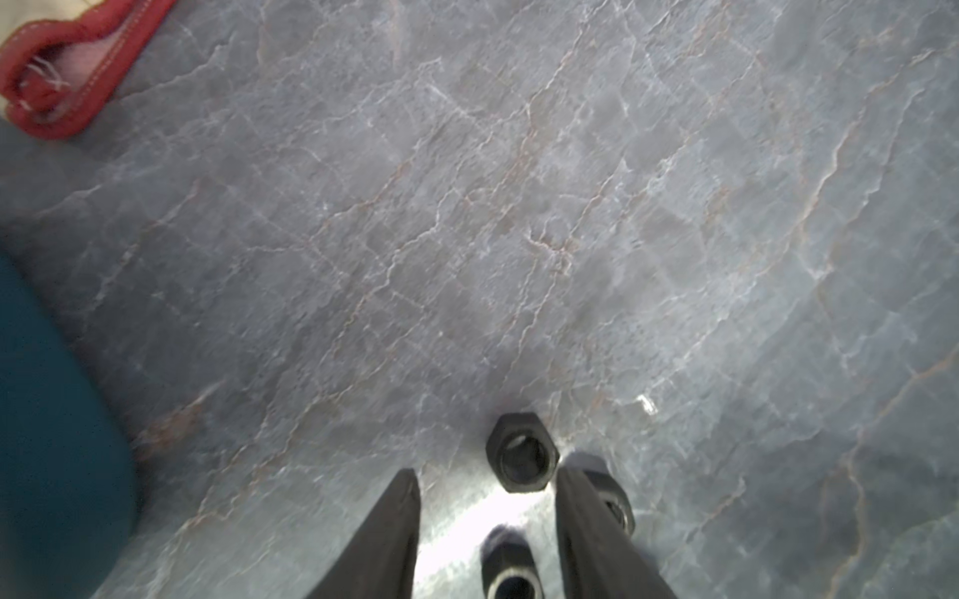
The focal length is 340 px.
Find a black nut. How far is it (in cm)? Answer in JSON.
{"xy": [521, 450], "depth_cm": 12.8}
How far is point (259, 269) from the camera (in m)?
0.126
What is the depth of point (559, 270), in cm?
13.6
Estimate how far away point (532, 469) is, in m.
0.127
